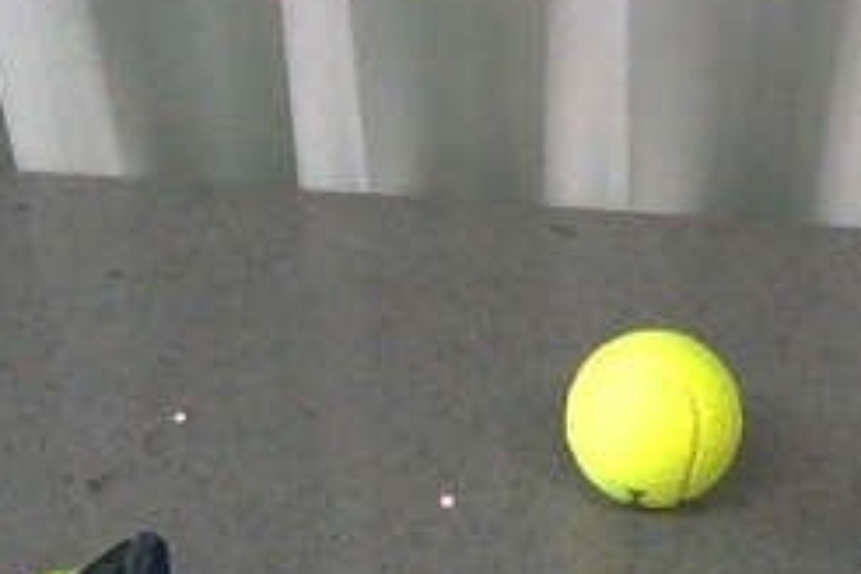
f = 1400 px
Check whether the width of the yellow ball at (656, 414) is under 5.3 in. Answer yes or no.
Yes

